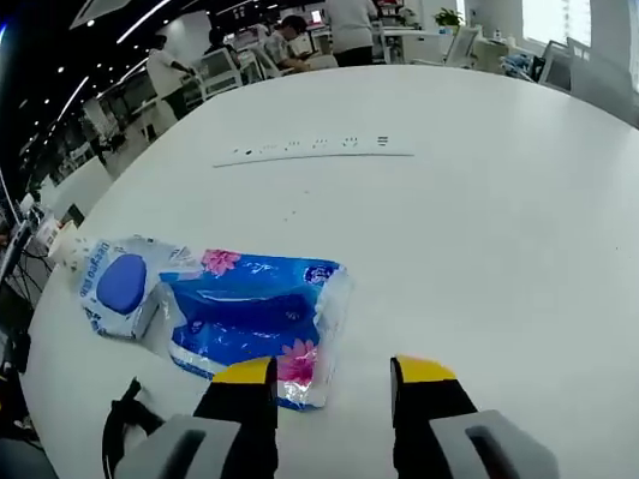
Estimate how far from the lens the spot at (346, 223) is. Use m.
0.22 m.
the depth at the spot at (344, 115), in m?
0.38 m.
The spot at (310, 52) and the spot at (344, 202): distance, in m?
2.42 m.
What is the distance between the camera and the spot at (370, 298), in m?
0.17 m.
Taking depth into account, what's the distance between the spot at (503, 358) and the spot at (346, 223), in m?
0.16 m.
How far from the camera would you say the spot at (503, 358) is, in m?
0.11 m.
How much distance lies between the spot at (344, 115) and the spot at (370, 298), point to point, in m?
0.32 m.
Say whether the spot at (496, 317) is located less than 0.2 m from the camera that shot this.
Yes.
